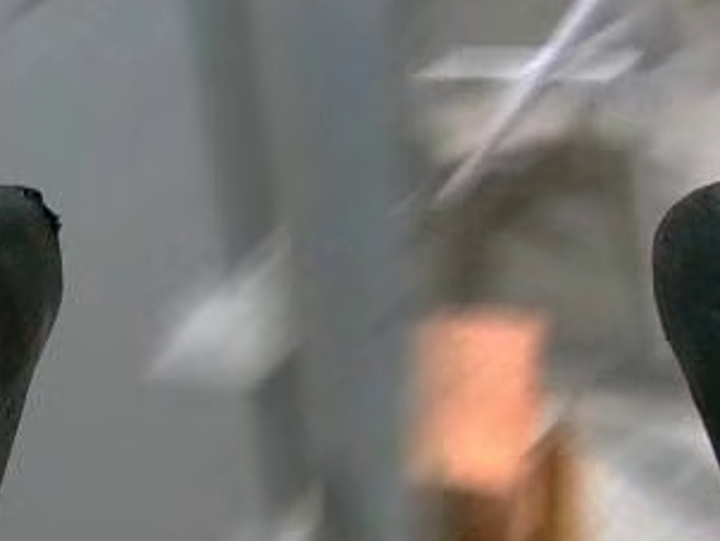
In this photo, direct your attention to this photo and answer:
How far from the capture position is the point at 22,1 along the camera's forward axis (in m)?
0.217

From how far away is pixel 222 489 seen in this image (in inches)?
12.94

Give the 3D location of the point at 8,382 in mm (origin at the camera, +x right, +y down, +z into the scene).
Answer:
(-33, 10, 89)

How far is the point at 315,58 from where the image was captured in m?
0.223

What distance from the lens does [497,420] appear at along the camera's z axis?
2.853 feet

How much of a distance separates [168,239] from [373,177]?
58 millimetres

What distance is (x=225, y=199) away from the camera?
249 millimetres

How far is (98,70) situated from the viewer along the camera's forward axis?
22.7cm

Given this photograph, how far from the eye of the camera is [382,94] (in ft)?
0.766

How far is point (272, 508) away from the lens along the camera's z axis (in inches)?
13.10

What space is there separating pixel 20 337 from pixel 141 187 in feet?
0.529

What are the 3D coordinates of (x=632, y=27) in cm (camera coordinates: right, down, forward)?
(25.3, -22.7, 89.8)

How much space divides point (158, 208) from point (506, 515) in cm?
64.4

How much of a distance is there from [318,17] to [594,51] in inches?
30.03

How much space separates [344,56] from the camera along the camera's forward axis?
0.733 ft

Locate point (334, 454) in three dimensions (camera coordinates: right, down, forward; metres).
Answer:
(-0.008, 0.058, 0.311)
